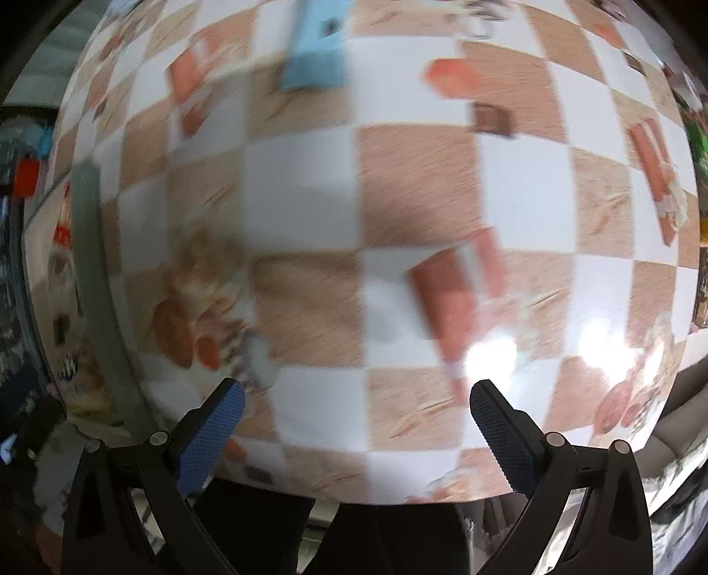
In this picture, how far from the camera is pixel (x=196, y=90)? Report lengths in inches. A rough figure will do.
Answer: 5 inches
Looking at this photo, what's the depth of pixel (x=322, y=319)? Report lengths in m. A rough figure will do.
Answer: 0.17 meters
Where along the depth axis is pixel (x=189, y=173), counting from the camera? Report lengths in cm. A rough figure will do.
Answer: 15 centimeters
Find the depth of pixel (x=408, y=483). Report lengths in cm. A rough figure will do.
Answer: 20 centimeters
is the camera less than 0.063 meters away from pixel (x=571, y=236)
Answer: No
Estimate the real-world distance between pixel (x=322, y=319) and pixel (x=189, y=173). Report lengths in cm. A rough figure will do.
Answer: 14 centimeters
